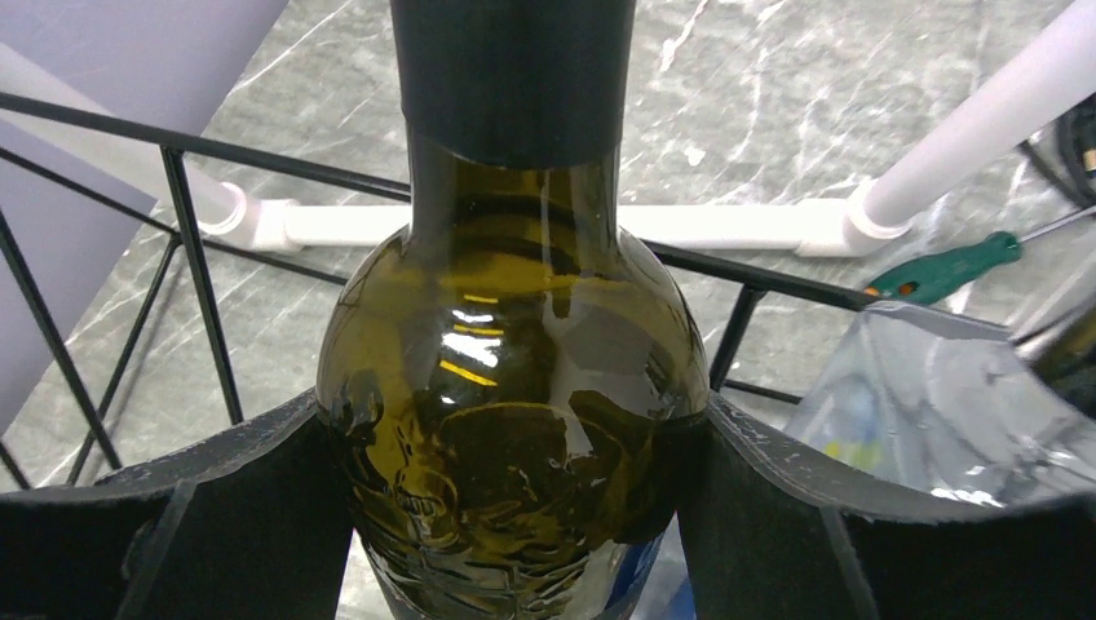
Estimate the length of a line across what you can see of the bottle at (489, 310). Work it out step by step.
Physical span ≈ 6.1 cm
Edge pixels: (335, 310), (686, 310)
Apparent span = 686 − 335 = 351 px
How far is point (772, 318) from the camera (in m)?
0.33
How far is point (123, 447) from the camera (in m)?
0.36
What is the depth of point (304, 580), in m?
0.10
